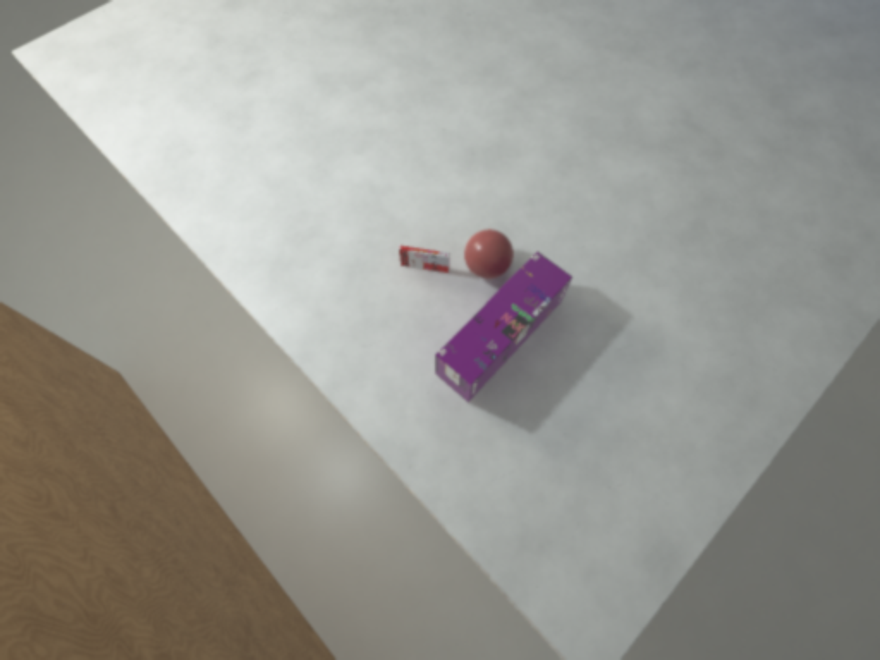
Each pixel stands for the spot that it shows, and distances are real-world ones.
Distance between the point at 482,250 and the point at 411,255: 3 inches
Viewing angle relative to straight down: 24 deg
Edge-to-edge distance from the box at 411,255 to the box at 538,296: 3 inches
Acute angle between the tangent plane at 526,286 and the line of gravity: 90 deg
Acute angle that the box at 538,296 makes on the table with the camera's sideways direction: 47 deg
